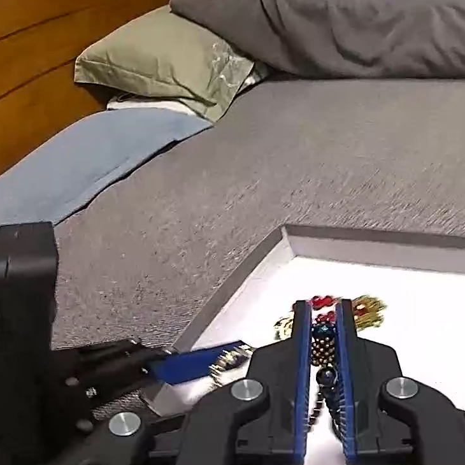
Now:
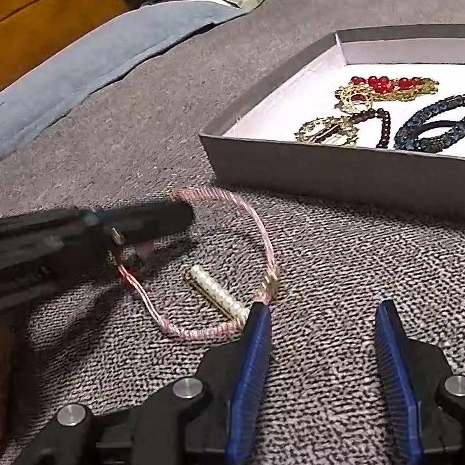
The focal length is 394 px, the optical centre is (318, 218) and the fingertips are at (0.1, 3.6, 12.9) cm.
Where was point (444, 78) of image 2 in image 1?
[391, 298]
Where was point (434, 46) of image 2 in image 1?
[384, 252]
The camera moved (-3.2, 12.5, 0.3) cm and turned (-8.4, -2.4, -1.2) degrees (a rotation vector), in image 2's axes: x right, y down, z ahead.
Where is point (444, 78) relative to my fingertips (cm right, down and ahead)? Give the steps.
Match in image 1: (391, 298)
Lens distortion: too large to triangulate
Depth ≈ 27.9 cm
Right of the camera ≈ 9.7 cm
Down from the camera ≈ -10.9 cm
Offset = (right, down, depth) − fingertips = (9.7, -10.9, 27.9) − (0.1, 3.6, 12.9) = (9.6, -14.5, 15.0) cm
Between the fingers? no
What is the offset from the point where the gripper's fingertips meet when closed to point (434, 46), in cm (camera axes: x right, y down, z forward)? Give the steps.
Match in image 1: (384, 252)
Lens distortion: too large to triangulate
Depth ≈ 29.3 cm
Right of the camera ≈ 9.6 cm
Down from the camera ≈ -14.2 cm
Offset = (right, down, depth) − fingertips = (9.6, -14.2, 29.3) − (0.1, 3.6, 12.9) = (9.5, -17.8, 16.4) cm
Between the fingers? no
